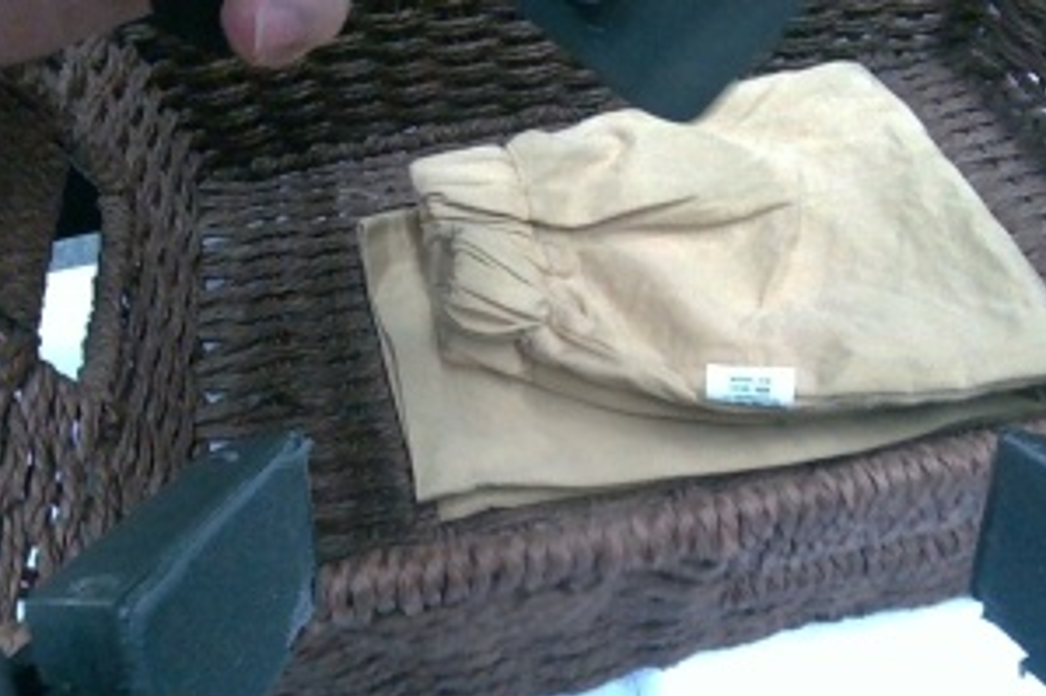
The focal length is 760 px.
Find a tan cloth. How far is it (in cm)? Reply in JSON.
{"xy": [767, 236], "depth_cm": 27.8}
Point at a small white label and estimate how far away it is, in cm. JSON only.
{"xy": [739, 386], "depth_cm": 22.2}
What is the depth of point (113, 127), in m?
0.257
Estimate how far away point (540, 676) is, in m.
0.205
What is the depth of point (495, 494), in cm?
24.3
